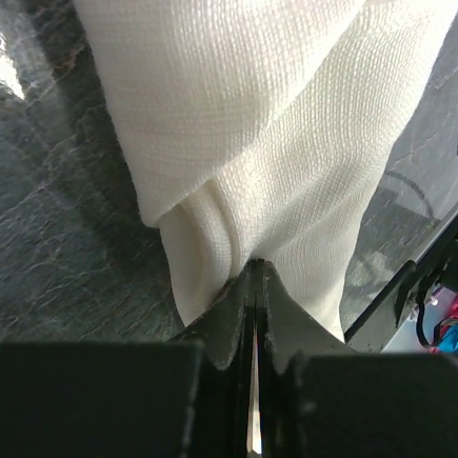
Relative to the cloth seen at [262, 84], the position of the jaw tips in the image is lower.
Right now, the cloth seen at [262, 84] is 7.7 centimeters from the gripper tips.
